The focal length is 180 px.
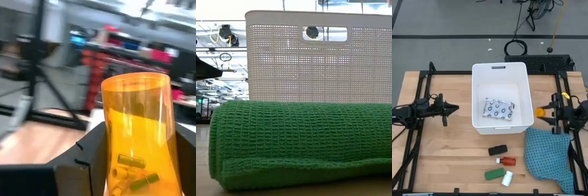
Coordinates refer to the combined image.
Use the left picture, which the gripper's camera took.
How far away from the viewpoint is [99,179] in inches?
2.93

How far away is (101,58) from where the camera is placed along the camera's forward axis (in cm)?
256.0

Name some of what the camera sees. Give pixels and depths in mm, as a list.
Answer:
- orange vial (138, 133): 85 mm

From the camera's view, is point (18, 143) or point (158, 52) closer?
point (18, 143)

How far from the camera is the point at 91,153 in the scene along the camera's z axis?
0.219 feet

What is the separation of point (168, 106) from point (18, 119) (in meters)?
0.740

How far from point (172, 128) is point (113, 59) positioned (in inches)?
95.54

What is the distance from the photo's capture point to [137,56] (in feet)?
7.413

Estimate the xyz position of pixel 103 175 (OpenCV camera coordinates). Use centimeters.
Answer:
(0.3, 3.6, 8.1)

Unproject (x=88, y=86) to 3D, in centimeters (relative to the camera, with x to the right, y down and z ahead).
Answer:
(-13.6, -17.9, 274.9)

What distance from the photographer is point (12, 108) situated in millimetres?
836

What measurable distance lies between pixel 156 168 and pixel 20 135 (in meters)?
0.666

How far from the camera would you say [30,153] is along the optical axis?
0.573m

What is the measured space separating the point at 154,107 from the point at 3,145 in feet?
2.035

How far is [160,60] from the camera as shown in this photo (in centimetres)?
217.4

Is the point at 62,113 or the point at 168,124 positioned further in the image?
the point at 62,113

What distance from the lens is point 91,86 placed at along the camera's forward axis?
8.995 feet

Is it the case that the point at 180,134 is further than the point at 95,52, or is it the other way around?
the point at 95,52
